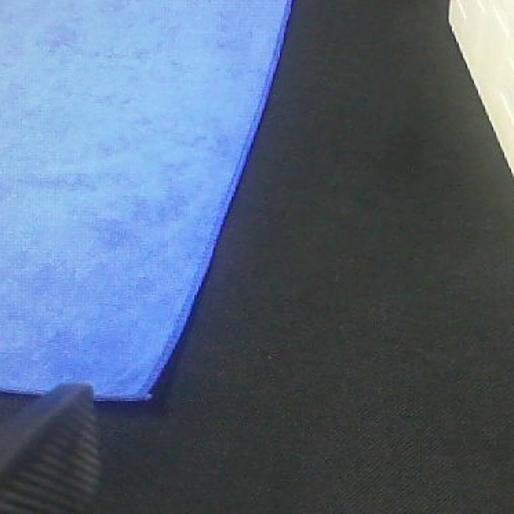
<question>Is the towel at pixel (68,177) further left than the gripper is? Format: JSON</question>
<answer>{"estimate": true}</answer>
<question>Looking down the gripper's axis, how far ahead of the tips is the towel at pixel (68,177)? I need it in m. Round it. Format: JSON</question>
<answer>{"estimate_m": 0.33}</answer>
